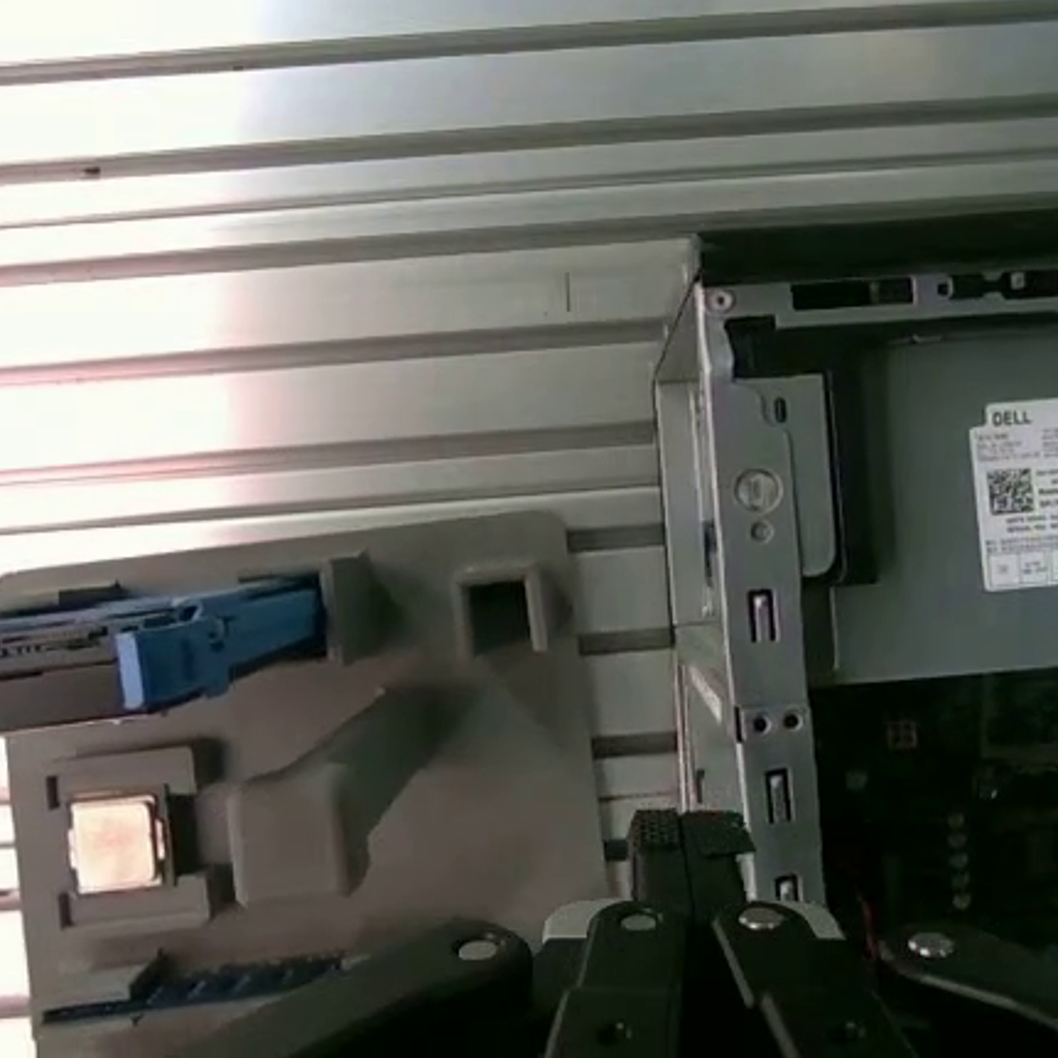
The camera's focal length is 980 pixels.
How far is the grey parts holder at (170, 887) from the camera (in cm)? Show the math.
Actual size ≈ 21.5 cm
Edges: (15, 821), (588, 754)
Apparent size = √((588 − 15)² + (821 − 754)²) = 577 px
Depth = focal length × actual size ÷ apparent size = 980 × 21.5 ÷ 577 = 36.5 cm
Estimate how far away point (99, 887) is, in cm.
34.8
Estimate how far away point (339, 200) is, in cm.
38.3
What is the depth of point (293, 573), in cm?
34.6
